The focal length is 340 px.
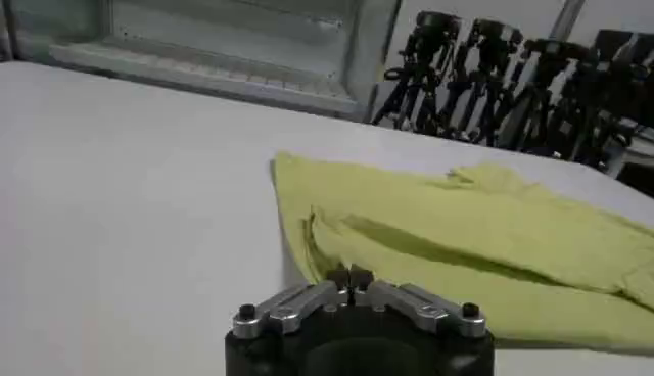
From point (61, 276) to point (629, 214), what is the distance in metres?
0.764

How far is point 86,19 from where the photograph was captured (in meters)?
1.122

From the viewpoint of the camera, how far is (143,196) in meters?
0.306

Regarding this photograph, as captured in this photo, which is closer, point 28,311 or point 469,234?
point 28,311

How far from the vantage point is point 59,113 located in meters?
0.419

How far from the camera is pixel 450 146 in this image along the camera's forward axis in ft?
2.250

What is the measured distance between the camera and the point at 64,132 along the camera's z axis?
1.247ft

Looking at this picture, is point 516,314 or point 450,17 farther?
point 450,17

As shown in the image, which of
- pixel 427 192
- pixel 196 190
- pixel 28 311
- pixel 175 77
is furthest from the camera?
pixel 175 77

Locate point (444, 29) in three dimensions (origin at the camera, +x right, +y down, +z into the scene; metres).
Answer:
(0.384, -0.541, 1.110)

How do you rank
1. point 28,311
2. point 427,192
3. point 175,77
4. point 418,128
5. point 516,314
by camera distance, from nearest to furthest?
point 28,311
point 516,314
point 427,192
point 175,77
point 418,128

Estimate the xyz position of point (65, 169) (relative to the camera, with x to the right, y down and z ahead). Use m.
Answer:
(-0.249, -0.022, 0.317)

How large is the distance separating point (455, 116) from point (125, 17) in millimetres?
1321

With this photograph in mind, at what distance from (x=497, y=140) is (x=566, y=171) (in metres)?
0.905

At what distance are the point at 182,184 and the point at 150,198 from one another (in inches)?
1.51

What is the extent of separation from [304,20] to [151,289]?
4.329ft

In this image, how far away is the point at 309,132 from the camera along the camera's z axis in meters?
0.568

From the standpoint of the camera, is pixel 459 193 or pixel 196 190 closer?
pixel 196 190

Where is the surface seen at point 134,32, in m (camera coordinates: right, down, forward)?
(-0.726, -0.601, 1.253)

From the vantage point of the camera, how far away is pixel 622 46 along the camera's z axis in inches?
61.42

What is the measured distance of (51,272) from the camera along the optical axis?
213mm

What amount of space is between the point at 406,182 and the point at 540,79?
4.153 feet

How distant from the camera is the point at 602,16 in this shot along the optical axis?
5.531 ft
